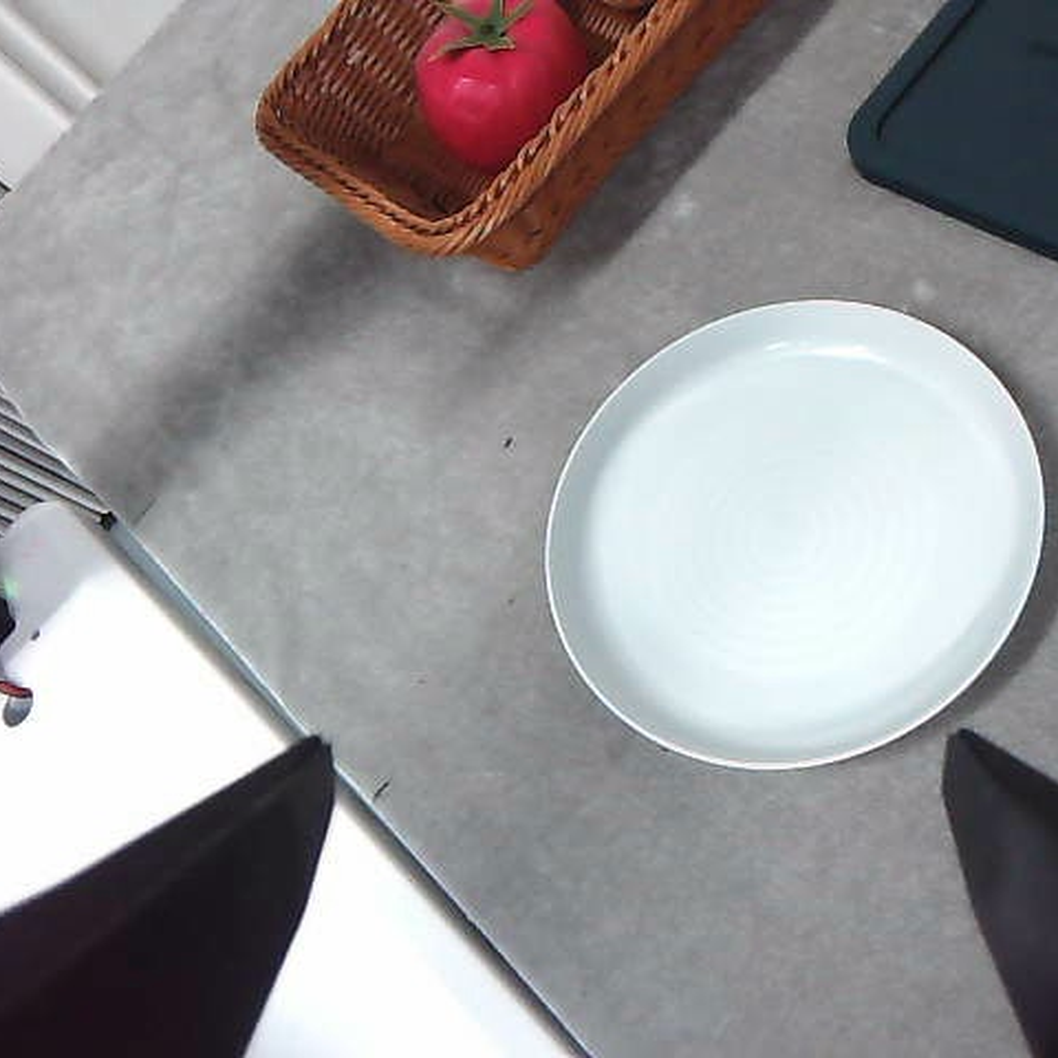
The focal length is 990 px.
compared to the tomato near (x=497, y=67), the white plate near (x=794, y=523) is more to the right in this shot.
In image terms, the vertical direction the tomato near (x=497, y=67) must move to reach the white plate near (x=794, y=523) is down.
